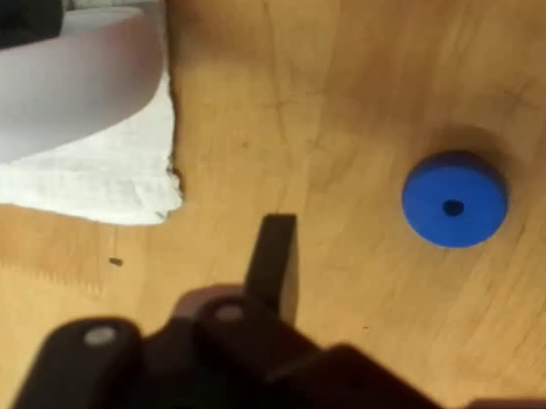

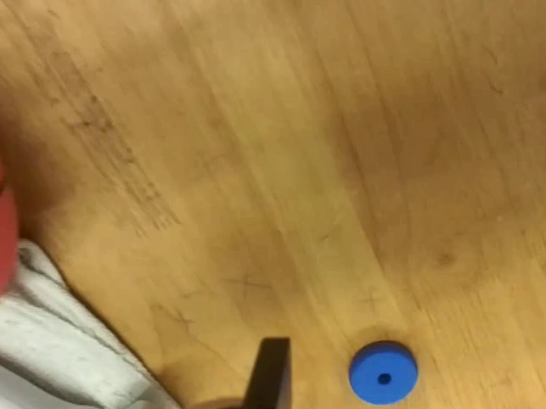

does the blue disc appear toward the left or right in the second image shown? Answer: right
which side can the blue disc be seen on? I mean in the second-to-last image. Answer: right
